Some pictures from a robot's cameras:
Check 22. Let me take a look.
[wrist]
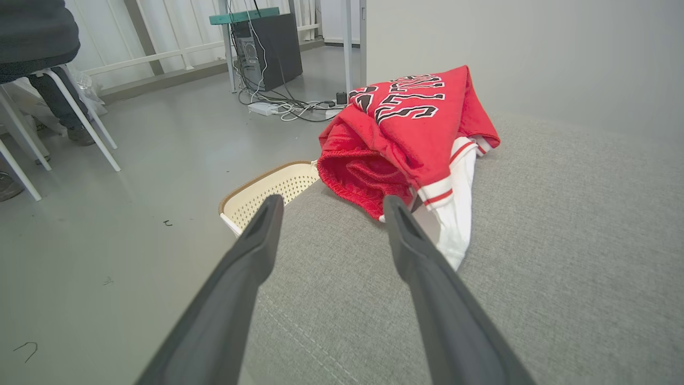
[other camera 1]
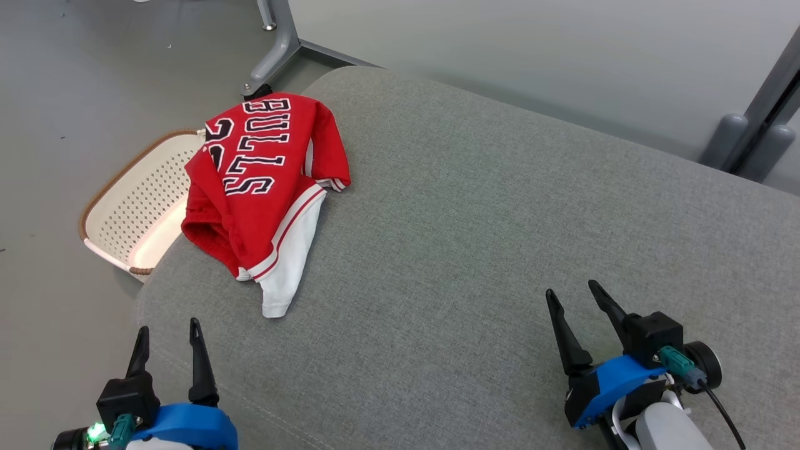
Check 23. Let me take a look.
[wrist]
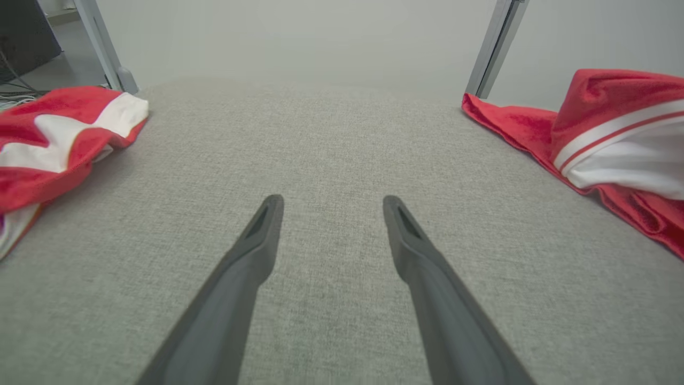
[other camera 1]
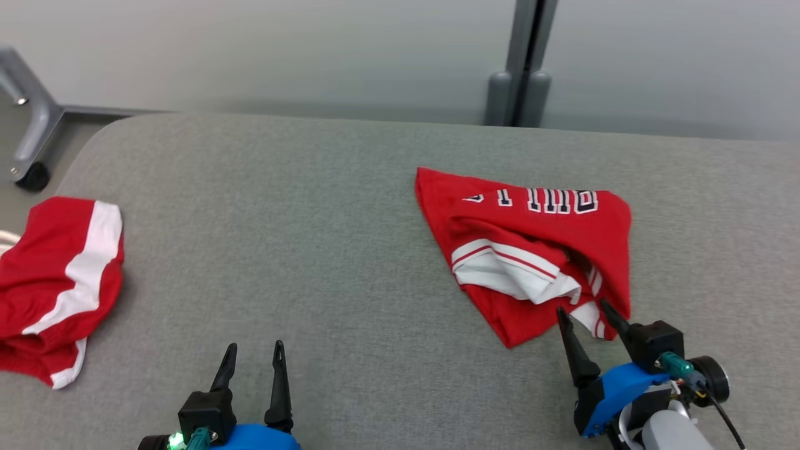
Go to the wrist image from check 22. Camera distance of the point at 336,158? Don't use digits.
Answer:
two hundred eighty-two millimetres
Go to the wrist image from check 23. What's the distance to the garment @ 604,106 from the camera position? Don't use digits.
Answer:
one hundred ninety-six millimetres
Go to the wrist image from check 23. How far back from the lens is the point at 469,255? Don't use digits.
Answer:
one hundred sixty-four millimetres
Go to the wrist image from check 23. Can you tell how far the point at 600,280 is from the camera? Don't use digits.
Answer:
one hundred fifty-five millimetres
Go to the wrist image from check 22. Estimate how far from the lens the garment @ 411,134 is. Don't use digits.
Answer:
two hundred thirty-three millimetres
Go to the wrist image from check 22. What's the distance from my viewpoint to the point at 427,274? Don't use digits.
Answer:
sixty-nine millimetres
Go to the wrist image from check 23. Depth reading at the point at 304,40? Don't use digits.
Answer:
six hundred thirty-one millimetres
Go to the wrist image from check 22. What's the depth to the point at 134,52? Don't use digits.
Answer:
one thousand eight hundred forty-three millimetres
